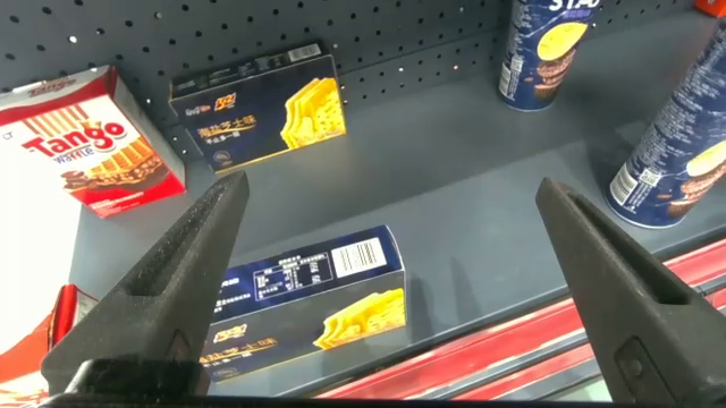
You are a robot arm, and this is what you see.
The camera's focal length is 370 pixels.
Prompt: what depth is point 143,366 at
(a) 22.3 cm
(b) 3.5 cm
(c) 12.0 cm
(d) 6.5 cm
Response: (d) 6.5 cm

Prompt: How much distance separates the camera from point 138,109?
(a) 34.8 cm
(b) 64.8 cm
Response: (a) 34.8 cm

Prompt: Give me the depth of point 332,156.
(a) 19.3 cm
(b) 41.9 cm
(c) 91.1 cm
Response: (b) 41.9 cm

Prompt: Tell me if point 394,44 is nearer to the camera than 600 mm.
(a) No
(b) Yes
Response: (b) Yes

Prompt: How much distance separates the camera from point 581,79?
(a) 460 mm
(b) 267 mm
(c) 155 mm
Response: (a) 460 mm

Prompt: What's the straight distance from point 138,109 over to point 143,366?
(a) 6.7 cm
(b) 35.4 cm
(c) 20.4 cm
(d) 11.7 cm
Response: (b) 35.4 cm

